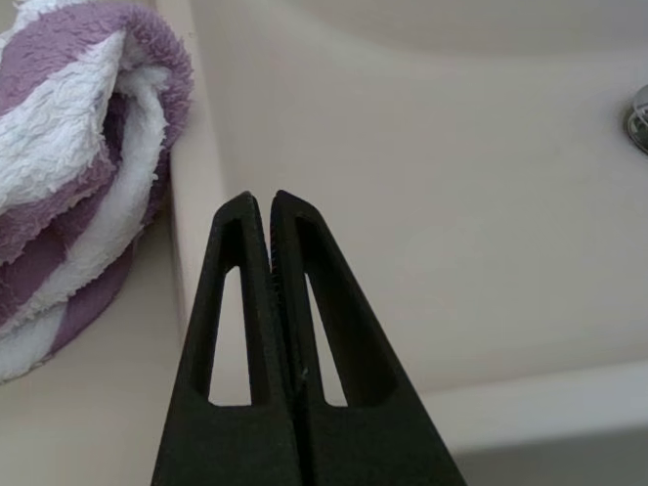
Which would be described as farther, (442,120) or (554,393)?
(442,120)

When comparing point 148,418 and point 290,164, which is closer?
point 148,418

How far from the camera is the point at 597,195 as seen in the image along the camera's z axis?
1.175 ft

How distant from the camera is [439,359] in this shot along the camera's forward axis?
0.270m

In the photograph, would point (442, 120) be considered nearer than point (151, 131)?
No

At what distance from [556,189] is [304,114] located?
14.0 centimetres

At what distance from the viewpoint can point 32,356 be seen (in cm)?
20.2

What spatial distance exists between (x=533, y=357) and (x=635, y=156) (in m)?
0.165

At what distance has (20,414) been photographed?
0.193 meters

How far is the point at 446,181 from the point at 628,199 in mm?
92

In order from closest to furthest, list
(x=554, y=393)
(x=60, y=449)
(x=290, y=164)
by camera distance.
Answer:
1. (x=554, y=393)
2. (x=60, y=449)
3. (x=290, y=164)

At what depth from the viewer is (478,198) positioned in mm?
346

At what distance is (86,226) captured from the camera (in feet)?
0.581

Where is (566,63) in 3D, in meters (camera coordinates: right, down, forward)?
(0.152, -0.116, 0.441)

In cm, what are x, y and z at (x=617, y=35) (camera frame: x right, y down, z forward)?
(18.6, -13.4, 44.9)

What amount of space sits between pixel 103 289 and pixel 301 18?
10.04 inches

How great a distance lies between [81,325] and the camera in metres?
0.213

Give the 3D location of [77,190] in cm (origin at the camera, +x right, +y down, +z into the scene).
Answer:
(-6.4, -1.4, 15.6)

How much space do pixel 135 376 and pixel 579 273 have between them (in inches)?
8.32

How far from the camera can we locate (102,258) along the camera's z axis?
0.191 m

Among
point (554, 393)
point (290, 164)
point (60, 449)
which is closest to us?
point (554, 393)

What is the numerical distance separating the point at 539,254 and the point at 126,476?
22.0cm

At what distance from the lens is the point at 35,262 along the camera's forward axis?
185 mm
